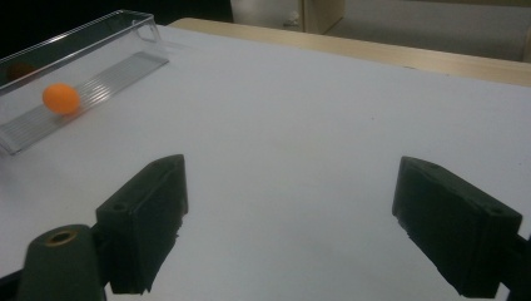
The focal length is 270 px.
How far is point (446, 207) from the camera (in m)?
0.073
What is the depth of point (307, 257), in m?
0.192
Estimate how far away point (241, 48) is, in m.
0.459
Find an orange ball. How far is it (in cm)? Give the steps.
Location: (61, 100)
Opposite edges: (61, 83), (61, 113)
Size in the image = 113 − 83 = 30 px
True size ≈ 3.9 cm
Distance = focal length × true size ÷ size in the image = 270 × 3.9 ÷ 30 = 35.1 cm
